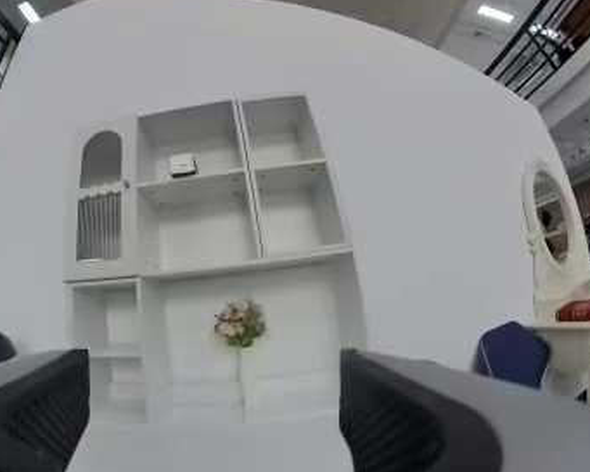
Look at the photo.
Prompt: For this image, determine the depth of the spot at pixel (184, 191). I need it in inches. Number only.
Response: 35.4

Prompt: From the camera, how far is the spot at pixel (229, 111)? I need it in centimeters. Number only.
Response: 97.3

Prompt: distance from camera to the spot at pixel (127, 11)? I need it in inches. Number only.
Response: 50.1

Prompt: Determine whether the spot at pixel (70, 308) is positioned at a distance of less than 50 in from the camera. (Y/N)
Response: Y

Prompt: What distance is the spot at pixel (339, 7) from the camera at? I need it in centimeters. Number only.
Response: 402.0

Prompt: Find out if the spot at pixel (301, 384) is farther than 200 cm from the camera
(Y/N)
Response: N

